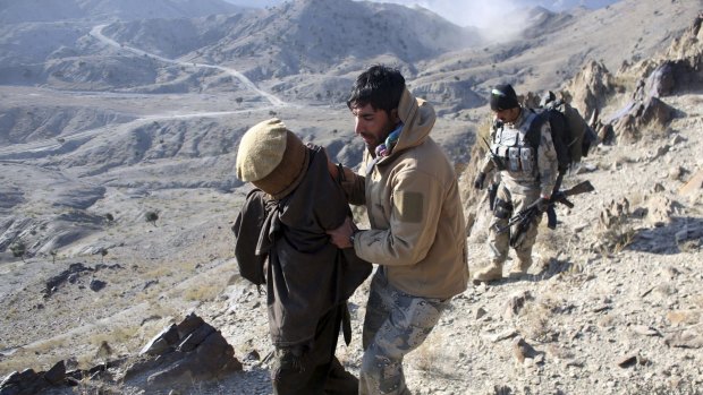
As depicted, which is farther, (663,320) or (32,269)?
(32,269)

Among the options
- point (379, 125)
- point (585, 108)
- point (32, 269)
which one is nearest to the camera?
point (379, 125)

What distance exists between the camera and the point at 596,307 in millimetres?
4152

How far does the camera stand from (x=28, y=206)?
3847 cm

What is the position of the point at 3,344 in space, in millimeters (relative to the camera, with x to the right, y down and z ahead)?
(-9467, 4016, 13336)

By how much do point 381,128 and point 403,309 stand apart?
0.91m

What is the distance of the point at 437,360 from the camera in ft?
13.1

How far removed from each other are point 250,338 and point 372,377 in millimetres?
3655

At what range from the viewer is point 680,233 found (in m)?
4.76

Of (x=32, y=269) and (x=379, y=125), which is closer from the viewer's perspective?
(x=379, y=125)

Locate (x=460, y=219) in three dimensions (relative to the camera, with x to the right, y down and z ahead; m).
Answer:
(0.54, 0.11, 2.42)

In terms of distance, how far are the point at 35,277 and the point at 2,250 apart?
13.0 meters

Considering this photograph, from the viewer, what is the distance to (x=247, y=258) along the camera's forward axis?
2.42 meters

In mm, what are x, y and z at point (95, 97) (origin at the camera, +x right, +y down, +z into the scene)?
(-40185, -15682, 76938)

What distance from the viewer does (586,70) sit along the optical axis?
1316 cm

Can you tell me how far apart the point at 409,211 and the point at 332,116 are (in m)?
63.8

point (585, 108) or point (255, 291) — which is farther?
point (585, 108)

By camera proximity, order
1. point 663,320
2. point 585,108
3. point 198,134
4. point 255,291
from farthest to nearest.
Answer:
point 198,134
point 585,108
point 255,291
point 663,320

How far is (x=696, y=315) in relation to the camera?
3617 mm

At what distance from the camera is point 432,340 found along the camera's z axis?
14.5 ft

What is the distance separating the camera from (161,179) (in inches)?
1970

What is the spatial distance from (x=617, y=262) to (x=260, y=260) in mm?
3836

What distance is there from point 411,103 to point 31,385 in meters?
3.68
